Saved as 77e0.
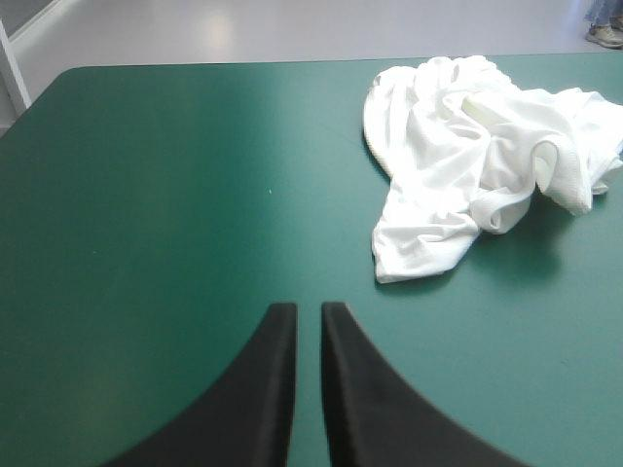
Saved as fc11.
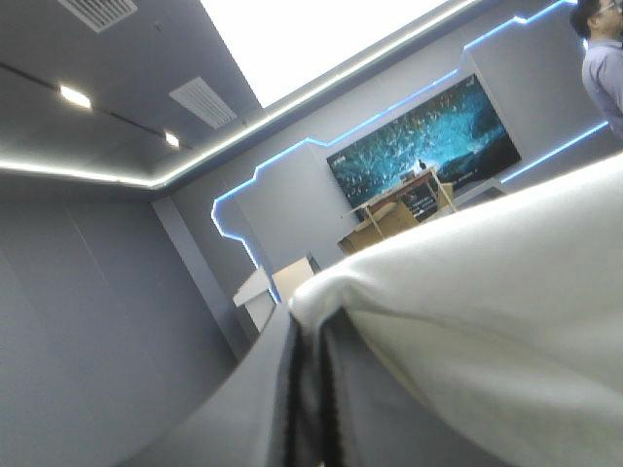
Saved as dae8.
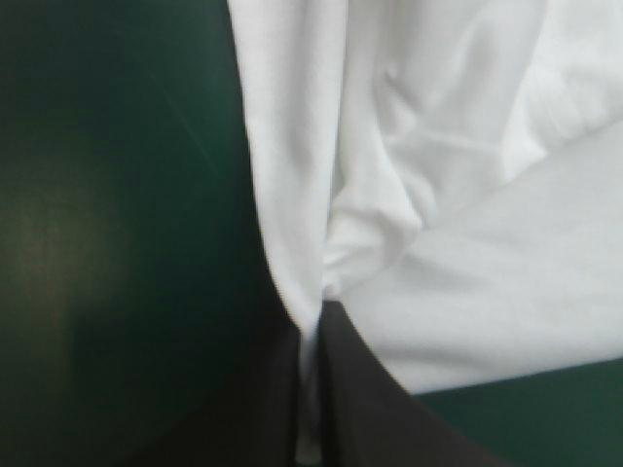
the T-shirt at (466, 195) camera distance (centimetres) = 11.9
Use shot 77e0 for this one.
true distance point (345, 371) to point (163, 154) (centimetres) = 47.3
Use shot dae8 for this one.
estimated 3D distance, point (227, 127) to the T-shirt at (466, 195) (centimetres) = 6.0
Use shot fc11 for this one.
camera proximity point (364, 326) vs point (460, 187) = point (364, 326)
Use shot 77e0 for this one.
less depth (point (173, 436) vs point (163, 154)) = point (173, 436)
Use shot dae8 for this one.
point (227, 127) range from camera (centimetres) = 11.3
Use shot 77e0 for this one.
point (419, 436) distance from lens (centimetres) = 6.5
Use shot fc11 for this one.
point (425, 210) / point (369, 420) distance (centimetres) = 463.5
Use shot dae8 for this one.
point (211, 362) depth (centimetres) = 11.9
